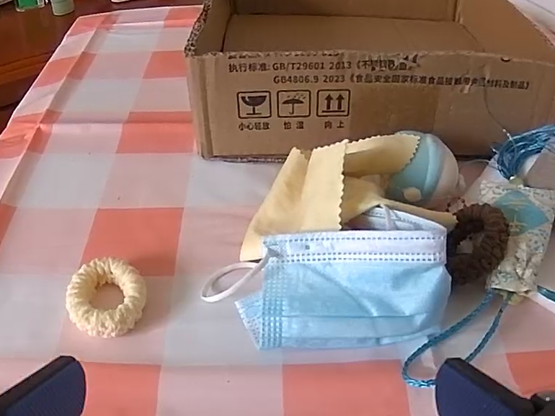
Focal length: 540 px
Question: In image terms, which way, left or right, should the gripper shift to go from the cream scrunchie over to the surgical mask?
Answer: right

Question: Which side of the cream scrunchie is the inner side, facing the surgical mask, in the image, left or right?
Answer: right

